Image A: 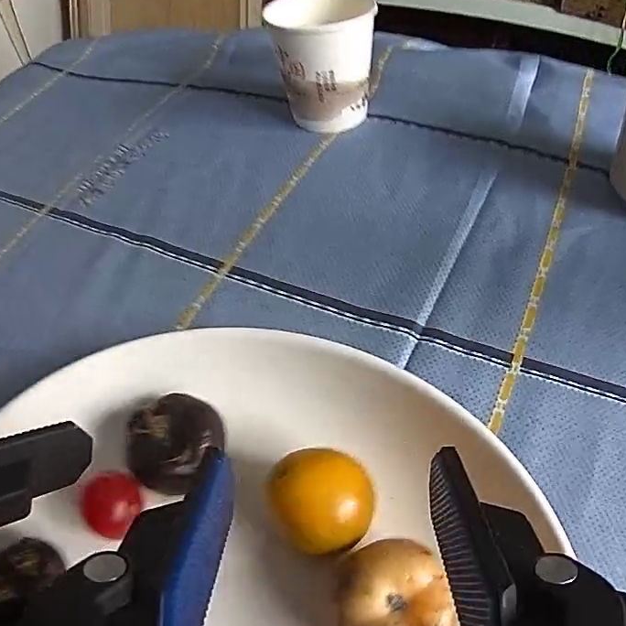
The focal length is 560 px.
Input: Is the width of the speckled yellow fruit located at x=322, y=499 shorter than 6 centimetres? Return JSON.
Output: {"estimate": true}
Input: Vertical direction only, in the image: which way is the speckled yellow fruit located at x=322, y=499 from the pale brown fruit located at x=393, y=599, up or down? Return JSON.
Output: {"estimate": "up"}
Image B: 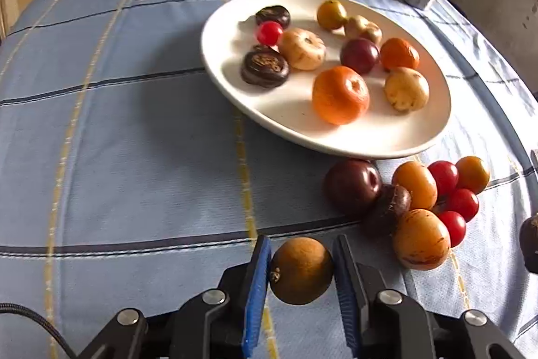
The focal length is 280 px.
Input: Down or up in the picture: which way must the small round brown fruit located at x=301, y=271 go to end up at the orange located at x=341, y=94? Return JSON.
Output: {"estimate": "up"}
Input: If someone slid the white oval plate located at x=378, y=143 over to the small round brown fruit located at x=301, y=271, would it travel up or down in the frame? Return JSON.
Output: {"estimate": "down"}
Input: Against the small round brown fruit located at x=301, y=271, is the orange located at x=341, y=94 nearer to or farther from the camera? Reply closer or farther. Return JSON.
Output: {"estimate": "farther"}
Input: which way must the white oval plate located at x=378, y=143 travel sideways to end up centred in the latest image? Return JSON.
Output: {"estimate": "left"}
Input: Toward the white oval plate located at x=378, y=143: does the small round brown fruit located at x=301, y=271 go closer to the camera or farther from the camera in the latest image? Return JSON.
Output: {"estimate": "farther"}
